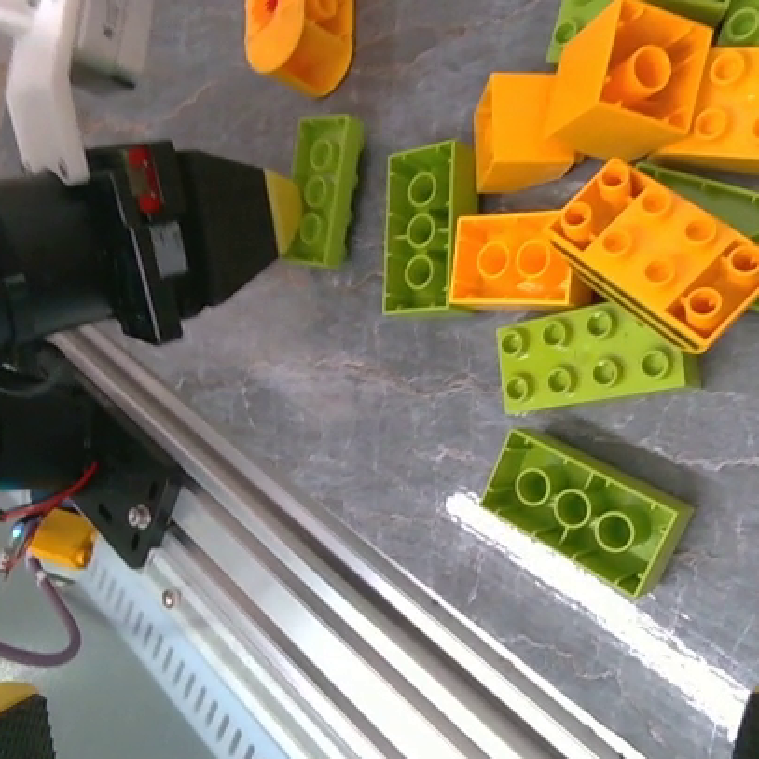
- Which is it in the photo: is the green brick @ (582, 508) up or down from the orange brick @ (629, 75)?
- down
- in the image, relative to the green brick @ (582, 508), is the lime green lego @ (331, 140) left or right?
- left
- quick one: gripper goes right, does it move toward the orange brick @ (629, 75)? Yes or no?
- yes
- Which way, up or down in the image, would the lime green lego @ (331, 140) have to slide to end up at the green brick @ (582, 508)?
- down
